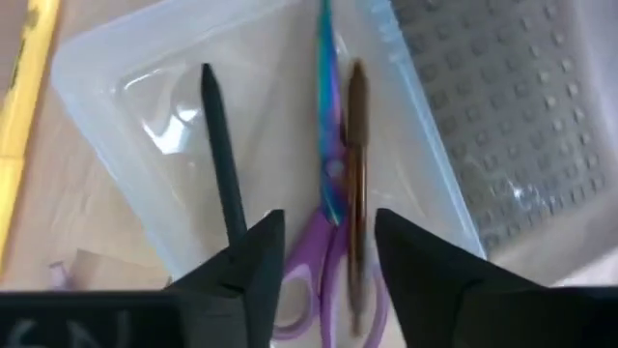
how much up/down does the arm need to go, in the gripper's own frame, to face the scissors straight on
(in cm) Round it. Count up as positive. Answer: -4
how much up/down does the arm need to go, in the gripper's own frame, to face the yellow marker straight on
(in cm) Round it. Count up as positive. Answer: 7
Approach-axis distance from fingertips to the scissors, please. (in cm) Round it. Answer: 5
